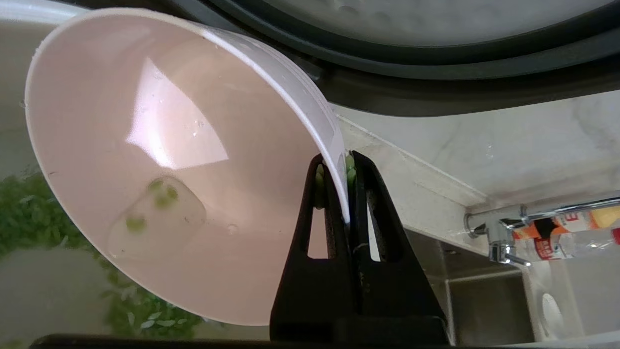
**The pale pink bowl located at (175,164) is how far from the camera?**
approximately 19.2 cm

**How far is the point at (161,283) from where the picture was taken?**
approximately 17.6 cm

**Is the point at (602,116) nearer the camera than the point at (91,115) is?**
no

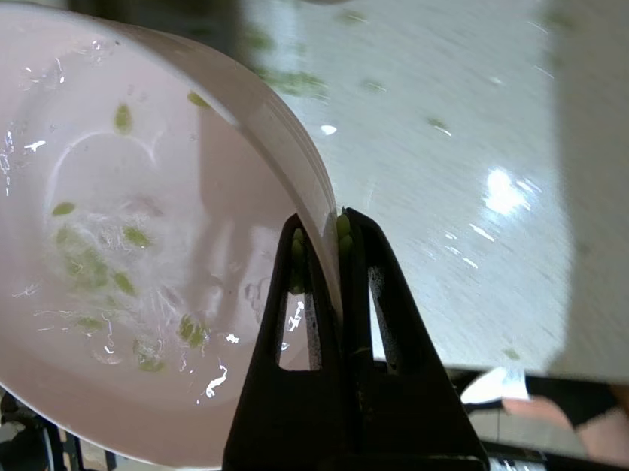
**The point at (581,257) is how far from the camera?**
approximately 36.7 cm

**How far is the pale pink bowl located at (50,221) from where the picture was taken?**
approximately 17.3 cm

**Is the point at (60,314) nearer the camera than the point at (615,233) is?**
yes

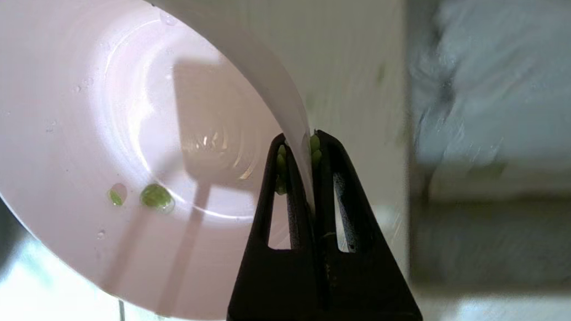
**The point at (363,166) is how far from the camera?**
approximately 29.2 cm

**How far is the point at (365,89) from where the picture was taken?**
approximately 27.9 cm

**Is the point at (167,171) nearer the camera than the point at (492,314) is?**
yes

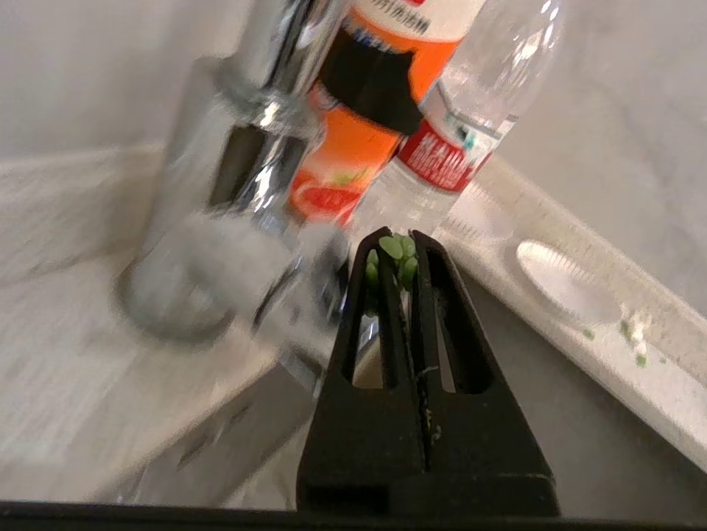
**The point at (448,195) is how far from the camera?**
approximately 33.1 cm

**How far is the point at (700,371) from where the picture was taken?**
approximately 47.6 cm

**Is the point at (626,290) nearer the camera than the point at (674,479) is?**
no

